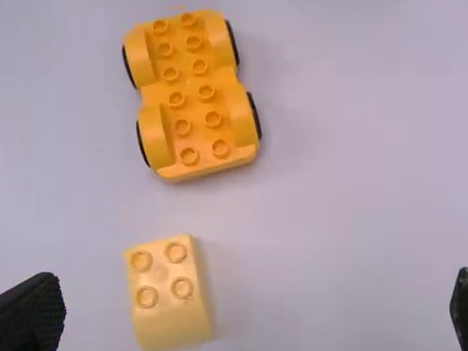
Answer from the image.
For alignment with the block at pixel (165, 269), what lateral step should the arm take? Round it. 4 cm to the left, more or less.
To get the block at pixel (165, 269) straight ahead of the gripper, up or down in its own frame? Move down.
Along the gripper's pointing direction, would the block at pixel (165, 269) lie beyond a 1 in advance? yep
